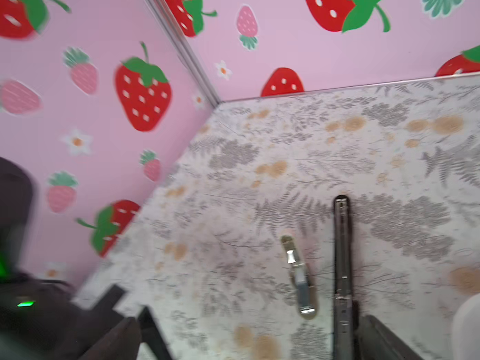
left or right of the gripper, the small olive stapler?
Right.
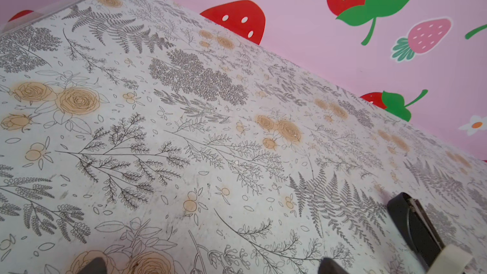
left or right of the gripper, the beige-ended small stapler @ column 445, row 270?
Right.
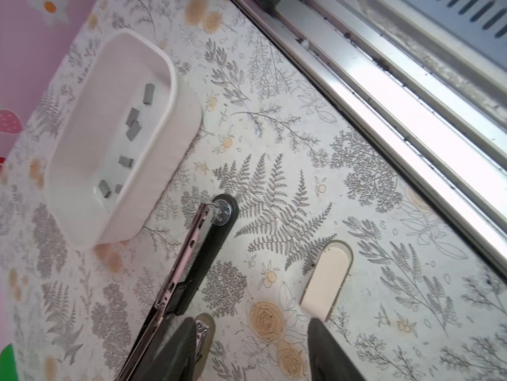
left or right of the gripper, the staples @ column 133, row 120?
Left.
